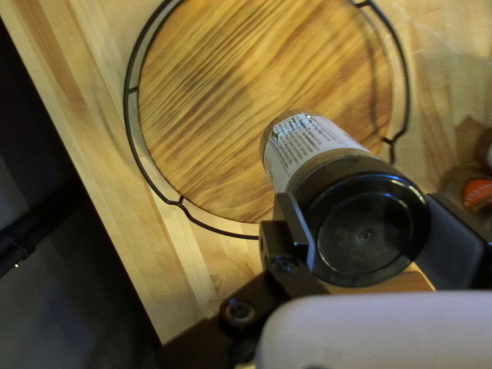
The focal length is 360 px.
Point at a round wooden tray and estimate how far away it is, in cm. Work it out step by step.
Location: (251, 59)
Edges: (138, 111), (391, 111)
Size in the image = 391 − 138 = 253 px
True size ≈ 22.7 cm
Distance = focal length × true size ÷ size in the image = 360 × 22.7 ÷ 253 = 32.3 cm
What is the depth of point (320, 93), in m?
0.314
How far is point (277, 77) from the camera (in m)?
0.312
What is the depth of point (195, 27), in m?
0.304
